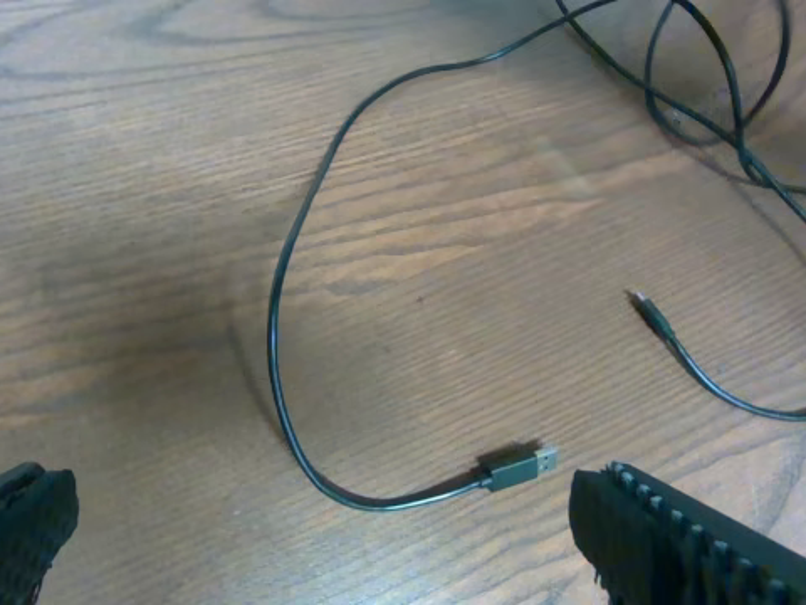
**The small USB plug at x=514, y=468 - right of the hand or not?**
yes

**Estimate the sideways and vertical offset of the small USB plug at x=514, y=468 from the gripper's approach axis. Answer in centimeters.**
right: 9.9 cm; down: 13.1 cm

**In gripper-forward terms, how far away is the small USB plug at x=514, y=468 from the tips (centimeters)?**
~14.8 cm

